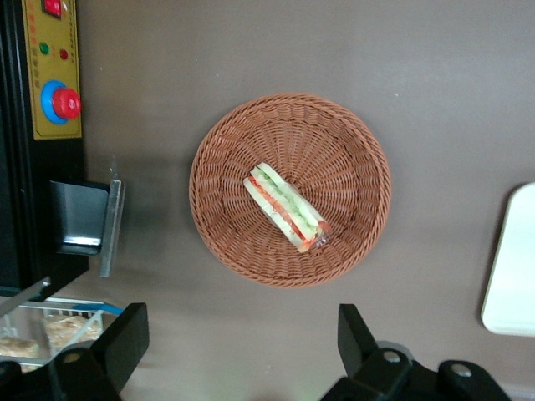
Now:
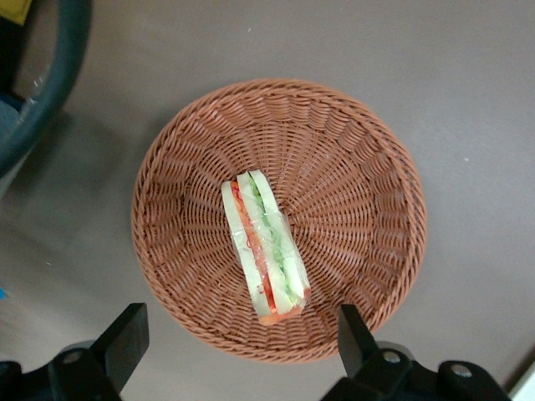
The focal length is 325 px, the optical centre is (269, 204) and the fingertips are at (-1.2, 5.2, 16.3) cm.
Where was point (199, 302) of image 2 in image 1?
[261, 263]
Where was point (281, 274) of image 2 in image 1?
[300, 218]
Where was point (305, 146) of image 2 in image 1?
[285, 134]
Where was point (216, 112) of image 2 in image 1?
[221, 138]
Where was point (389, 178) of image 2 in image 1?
[346, 131]
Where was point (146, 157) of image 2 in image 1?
[190, 184]
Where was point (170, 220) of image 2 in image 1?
[220, 218]
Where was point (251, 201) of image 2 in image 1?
[265, 184]
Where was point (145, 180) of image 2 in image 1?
[195, 199]
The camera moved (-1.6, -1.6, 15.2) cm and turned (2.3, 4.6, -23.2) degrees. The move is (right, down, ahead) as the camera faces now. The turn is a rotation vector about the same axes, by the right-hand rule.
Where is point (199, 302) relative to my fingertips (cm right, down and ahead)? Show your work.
In image 1: (261, 263)
Lens distortion: small
With the camera's turn undone = (261, 263) rotated by (-2.3, -4.6, 23.2) degrees = (210, 263)
Shift in y = 263 - 302 = -39 px
Pixels from centre = 263 - 204 = 59 px
Depth = (focal length · move down - pixels from centre · move ahead) / shift = (325 · (-1.6) - 59 · 15.2) / (-39) = (-520 - 896.8) / (-39) = -1416.8 / (-39) = 36.3 cm
Right of the camera = (x - centre x) · depth / focal length = (199 - 269) · 36.3 / 325 = -7.8 cm
Down from the camera = (y - centre y) · depth / focal length = (302 - 204) · 36.3 / 325 = 10.9 cm
Offset = (right, down, depth) - fingertips = (-7.8, 10.9, 36.3) - (-1.2, 5.2, 16.3) = (-6.6, 5.7, 20.0) cm
Between the fingers? no
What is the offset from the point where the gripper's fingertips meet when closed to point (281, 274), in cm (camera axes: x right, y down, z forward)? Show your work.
In image 1: (300, 218)
Lens distortion: small
With the camera's turn undone = (300, 218) rotated by (-2.3, -4.6, 23.2) degrees = (264, 237)
Shift in y = 237 - 274 = -37 px
Pixels from centre = 237 - 204 = 33 px
Depth = (focal length · move down - pixels from centre · move ahead) / shift = (325 · (-1.6) - 33 · 15.2) / (-37) = (-520 - 501.6) / (-37) = -1021.6 / (-37) = 27.6 cm
Right of the camera = (x - centre x) · depth / focal length = (281 - 269) · 27.6 / 325 = 1.0 cm
Down from the camera = (y - centre y) · depth / focal length = (274 - 204) · 27.6 / 325 = 5.9 cm
Offset = (right, down, depth) - fingertips = (1.0, 5.9, 27.6) - (-1.2, 5.2, 16.3) = (2.2, 0.7, 11.3) cm
Between the fingers? no
